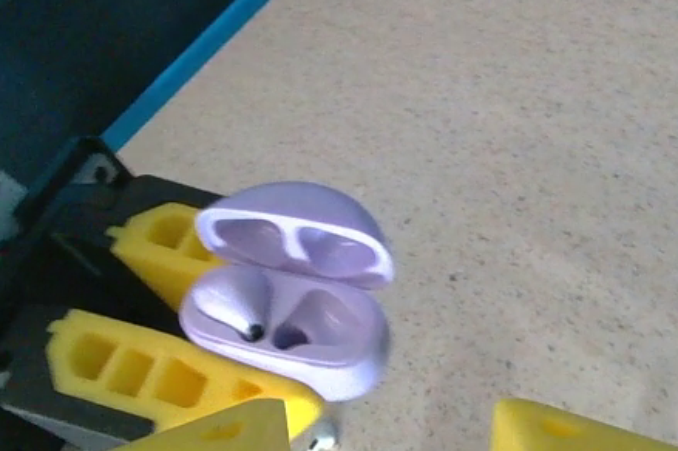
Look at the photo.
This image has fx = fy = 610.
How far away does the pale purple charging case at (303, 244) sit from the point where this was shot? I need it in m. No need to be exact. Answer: About 0.14 metres from the camera.
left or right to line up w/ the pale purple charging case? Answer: I'm going with left.
